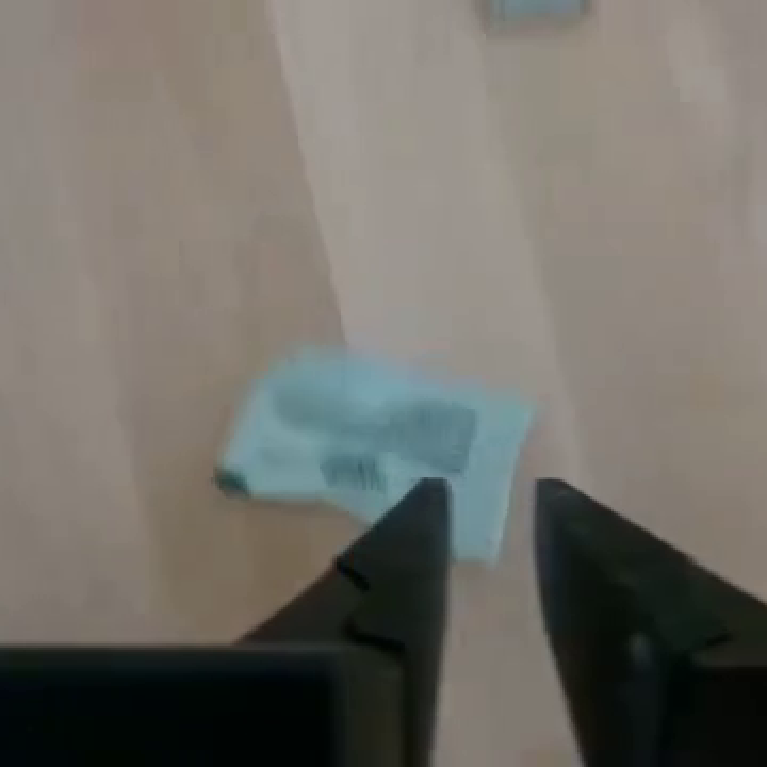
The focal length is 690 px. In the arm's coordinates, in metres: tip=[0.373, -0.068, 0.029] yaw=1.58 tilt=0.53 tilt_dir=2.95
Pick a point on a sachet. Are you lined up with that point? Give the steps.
Sachet: pixel (371, 448)
Going straight down, the gripper lands at: (451, 501)
Gap right in the image ≈ -0.017 m
Gap up in the image ≈ 0.010 m
Image right, in the arm's axes = (cos(yaw), sin(yaw)) = (cos(1.58), sin(1.58)) = (-0.009, 1.000)
Image up, in the arm's axes = (-sin(yaw), cos(yaw)) = (-1.000, -0.009)
Move = gap right · image right + gap up · image up = -0.017 · (-0.009, 1.000) + 0.010 · (-1.000, -0.009) = (-0.010, -0.017) m
Goal = tip + move = (0.373, -0.068) + (-0.010, -0.017) = (0.363, -0.085) m
Distance to move = √((-0.010)² + (-0.017)²) = 0.01972 m
Lined up (within 0.02 m)? 0.01972 < 0.02, so yes
